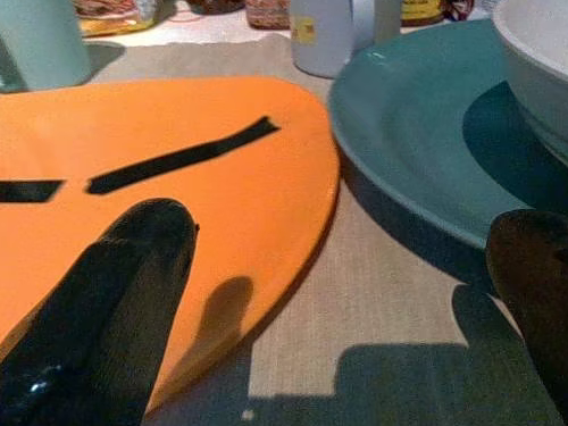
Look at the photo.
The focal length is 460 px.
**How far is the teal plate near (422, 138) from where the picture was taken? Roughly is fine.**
0.20 meters

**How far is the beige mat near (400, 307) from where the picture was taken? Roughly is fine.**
0.14 meters

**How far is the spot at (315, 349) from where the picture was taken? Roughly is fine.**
0.14 meters

